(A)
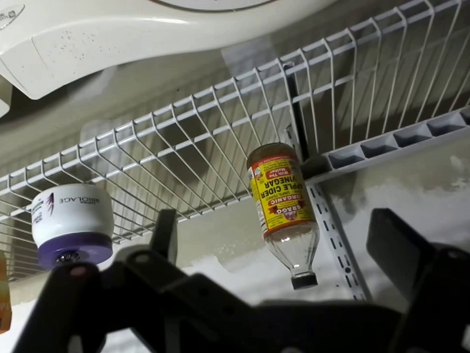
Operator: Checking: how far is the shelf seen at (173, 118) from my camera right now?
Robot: The depth is 39.8 centimetres.
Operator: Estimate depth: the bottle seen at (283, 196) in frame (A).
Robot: Roughly 45.5 centimetres from the viewpoint.
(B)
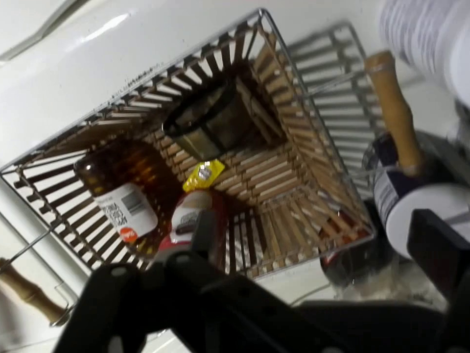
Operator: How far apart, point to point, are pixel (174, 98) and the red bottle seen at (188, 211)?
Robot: I get 13.0 centimetres.
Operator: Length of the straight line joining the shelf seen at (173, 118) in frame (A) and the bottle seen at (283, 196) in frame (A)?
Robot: Around 16.8 centimetres, point to point.
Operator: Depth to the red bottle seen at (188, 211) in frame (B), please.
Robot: I'd say 41.6 centimetres.
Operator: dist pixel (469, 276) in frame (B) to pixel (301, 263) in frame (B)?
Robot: Roughly 30.2 centimetres.
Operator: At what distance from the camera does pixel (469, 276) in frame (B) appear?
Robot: The depth is 9.6 centimetres.
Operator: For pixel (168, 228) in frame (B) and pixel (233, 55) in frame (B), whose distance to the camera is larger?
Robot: Pixel (168, 228) in frame (B), I'd say.
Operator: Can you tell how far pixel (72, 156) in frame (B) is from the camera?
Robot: Somewhere near 44.9 centimetres.
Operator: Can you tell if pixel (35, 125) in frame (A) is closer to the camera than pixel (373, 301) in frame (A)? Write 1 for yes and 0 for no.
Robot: 0
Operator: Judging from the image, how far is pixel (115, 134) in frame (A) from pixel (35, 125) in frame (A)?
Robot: Close to 65.1 centimetres.
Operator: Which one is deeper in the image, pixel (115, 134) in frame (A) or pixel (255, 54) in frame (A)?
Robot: Pixel (255, 54) in frame (A) is deeper.
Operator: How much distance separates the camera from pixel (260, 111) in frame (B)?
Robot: Approximately 41.0 centimetres.
